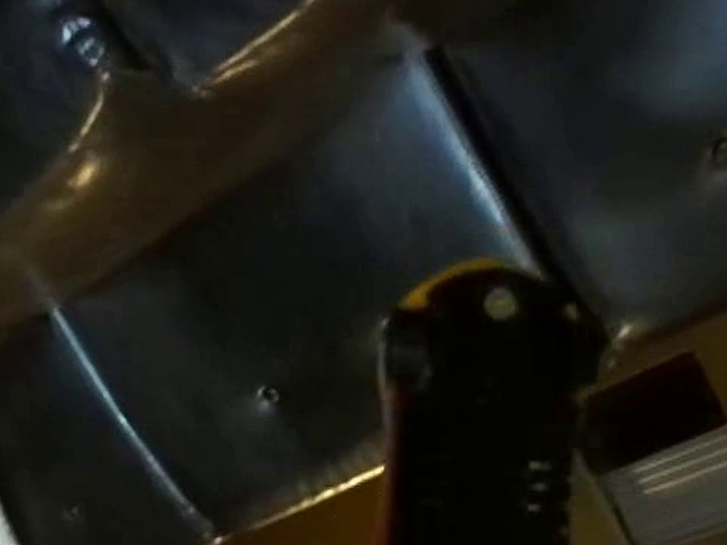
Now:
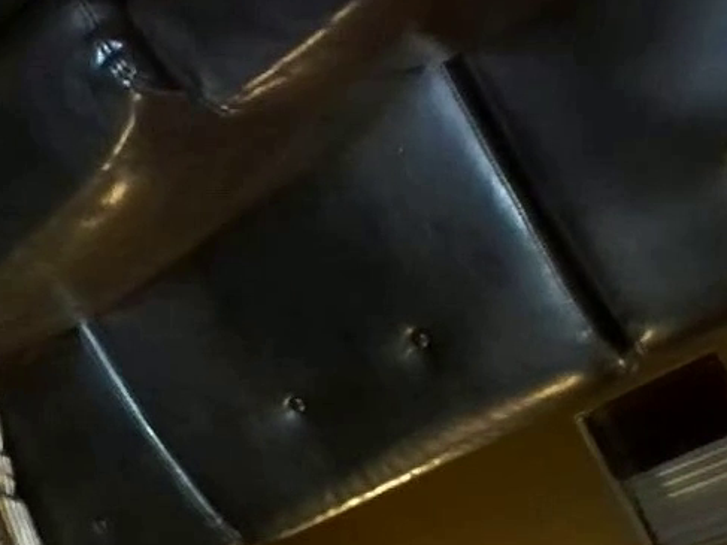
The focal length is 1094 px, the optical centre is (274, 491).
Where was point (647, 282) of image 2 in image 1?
[625, 278]
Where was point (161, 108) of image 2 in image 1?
[130, 88]
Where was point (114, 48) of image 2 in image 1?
[81, 26]
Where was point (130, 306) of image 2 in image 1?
[102, 292]
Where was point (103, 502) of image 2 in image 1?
[73, 490]
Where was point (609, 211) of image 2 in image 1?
[587, 205]
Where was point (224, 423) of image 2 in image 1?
[196, 412]
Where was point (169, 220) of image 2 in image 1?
[139, 204]
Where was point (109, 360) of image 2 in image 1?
[81, 346]
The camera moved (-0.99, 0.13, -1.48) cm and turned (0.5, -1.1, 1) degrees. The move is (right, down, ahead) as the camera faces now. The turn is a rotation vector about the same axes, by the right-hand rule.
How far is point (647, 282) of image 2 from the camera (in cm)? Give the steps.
In image 1: (625, 278)
Lens distortion: small
With the camera's turn undone = (625, 278) rotated by (-0.5, 1.1, -1) degrees = (644, 280)
Parallax in x = 644 - 647 = -3 px, too small to triangulate
Estimated depth ≈ 115.0 cm
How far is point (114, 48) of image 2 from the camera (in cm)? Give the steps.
In image 1: (81, 26)
Lens distortion: small
With the camera's turn undone = (81, 26) rotated by (-0.5, 1.1, -1) degrees = (95, 42)
Parallax in x = 95 - 114 = -19 px
Pixels from centre = 95 - 274 = -179 px
Depth = (focal length · move right - pixels from centre · move ahead) / parallax = (1094 · (-0.99) - (-179) · (-1.48)) / (-19) = (-1083.06 - 264.92) / (-19) = -1347.98 / (-19) = 70.9 cm
